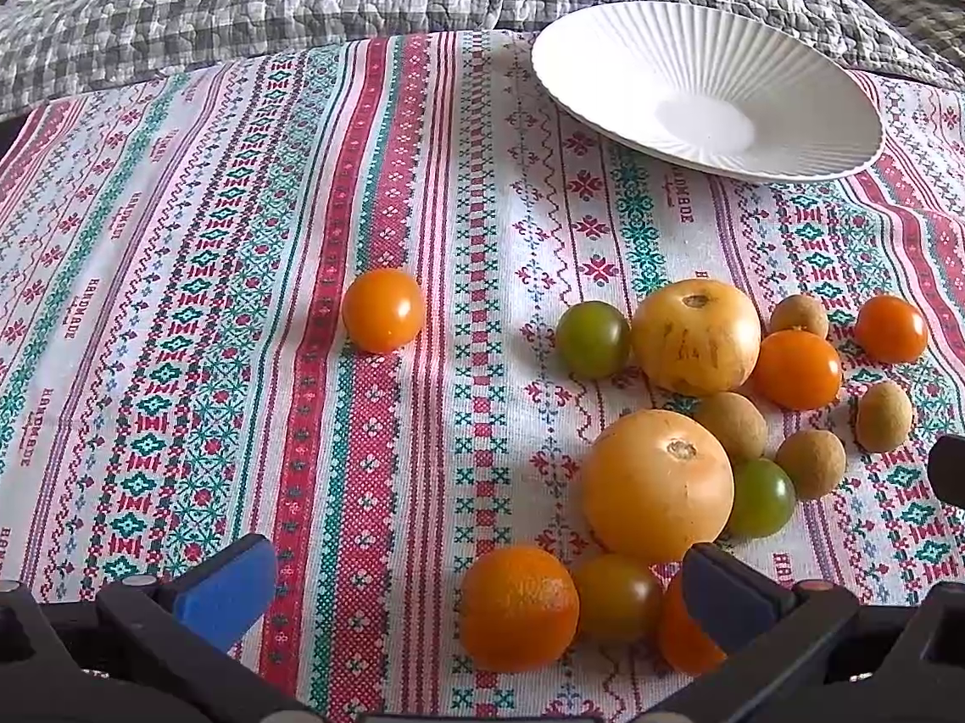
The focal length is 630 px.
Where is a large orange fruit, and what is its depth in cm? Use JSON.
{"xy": [519, 601], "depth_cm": 16.5}
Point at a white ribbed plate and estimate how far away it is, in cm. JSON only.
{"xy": [702, 88], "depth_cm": 35.2}
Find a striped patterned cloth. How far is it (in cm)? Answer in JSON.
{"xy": [123, 379], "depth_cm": 24.7}
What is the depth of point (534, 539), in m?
0.203
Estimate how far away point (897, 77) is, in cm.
35.5
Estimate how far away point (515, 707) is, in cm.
17.4
